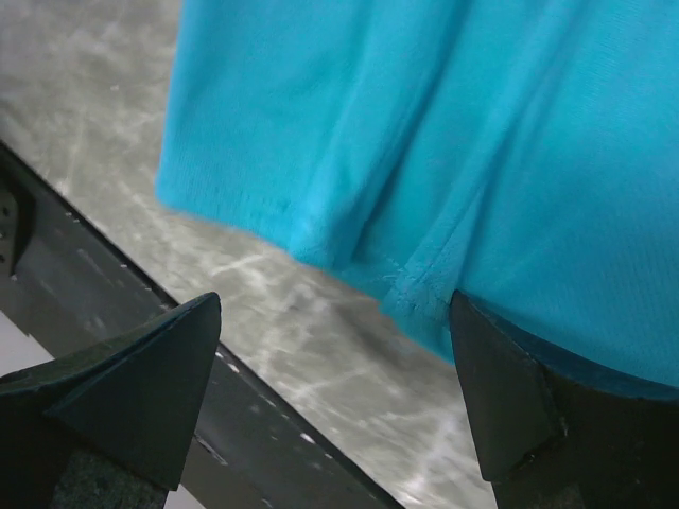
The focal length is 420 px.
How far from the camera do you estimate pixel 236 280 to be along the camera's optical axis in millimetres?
198

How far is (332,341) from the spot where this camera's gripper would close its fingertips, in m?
0.041

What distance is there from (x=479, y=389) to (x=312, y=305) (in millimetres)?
87

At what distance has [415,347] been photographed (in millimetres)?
166

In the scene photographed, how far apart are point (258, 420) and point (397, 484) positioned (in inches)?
3.09

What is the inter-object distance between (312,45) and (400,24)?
1.30 inches

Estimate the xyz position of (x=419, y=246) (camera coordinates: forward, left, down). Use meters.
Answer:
(0.145, -0.025, -0.002)

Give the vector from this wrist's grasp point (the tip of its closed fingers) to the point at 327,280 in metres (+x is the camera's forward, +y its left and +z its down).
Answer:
(0.025, 0.003, -0.007)

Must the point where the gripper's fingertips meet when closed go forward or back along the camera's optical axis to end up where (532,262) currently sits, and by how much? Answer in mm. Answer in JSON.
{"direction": "back", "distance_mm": 18}

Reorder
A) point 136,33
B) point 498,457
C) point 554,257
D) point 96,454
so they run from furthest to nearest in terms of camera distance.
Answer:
1. point 136,33
2. point 554,257
3. point 498,457
4. point 96,454

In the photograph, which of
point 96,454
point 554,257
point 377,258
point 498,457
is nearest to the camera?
point 96,454

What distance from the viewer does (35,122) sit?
0.228m

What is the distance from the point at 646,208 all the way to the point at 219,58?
5.93 inches

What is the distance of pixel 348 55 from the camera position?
139 millimetres

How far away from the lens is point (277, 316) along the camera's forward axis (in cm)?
19.4

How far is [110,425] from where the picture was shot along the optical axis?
3.20 inches

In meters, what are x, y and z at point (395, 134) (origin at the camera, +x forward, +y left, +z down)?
(0.136, -0.015, -0.039)

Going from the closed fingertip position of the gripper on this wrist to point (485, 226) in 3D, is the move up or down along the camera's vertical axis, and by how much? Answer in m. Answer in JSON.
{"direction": "up", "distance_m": 0.027}

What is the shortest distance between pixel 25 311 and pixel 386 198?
0.289 meters

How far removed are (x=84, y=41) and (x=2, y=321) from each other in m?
0.238

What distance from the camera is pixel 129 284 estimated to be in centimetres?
23.3

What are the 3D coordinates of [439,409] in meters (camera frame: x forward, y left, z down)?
(0.170, -0.038, 0.065)

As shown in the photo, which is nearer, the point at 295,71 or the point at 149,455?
the point at 149,455

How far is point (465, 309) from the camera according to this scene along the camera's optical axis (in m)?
0.129

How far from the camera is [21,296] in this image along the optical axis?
28.9cm

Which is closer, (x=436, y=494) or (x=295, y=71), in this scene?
(x=295, y=71)

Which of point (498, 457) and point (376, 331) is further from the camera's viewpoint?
point (376, 331)
